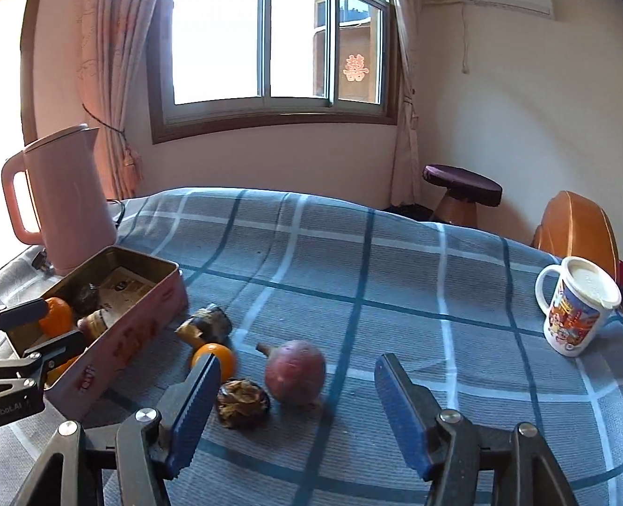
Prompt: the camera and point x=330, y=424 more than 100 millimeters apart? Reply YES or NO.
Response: YES

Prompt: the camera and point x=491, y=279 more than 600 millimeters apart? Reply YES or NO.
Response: NO

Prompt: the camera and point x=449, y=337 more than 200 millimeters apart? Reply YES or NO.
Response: YES

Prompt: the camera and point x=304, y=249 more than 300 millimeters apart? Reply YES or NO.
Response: YES

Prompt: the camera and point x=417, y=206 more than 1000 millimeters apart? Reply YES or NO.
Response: YES

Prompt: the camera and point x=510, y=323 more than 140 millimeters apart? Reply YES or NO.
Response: YES

